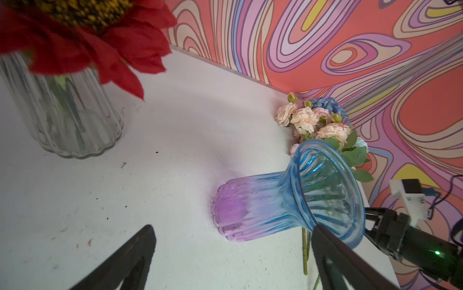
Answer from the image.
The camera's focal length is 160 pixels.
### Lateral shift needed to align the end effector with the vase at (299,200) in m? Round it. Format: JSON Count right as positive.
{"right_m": 0.06}

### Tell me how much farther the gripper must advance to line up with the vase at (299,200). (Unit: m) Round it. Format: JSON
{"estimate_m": 0.04}

